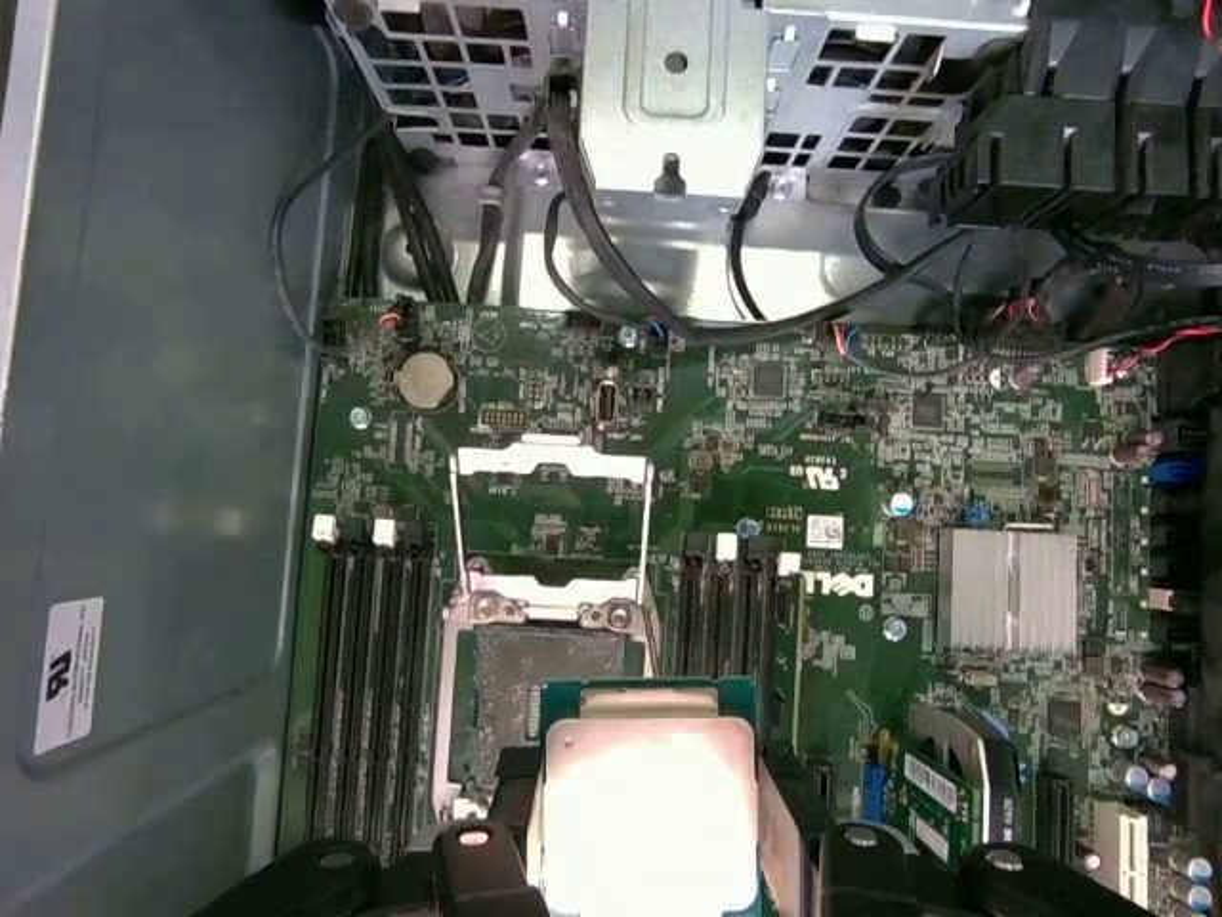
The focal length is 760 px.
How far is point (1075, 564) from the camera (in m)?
0.268
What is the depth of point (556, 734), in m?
0.150
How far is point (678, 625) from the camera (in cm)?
26.3
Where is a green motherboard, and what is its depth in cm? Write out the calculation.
Position in the image: (804, 495)
Opposite edges: (300, 575), (1149, 614)
Span in pixels = sqrt((1149 - 300)^2 + (614 - 575)^2) = 850 px
Real span ≈ 30.1 cm
Distance from the camera = focal length * real span / span in pixels = 760 * 30.1 / 850 = 26.9 cm
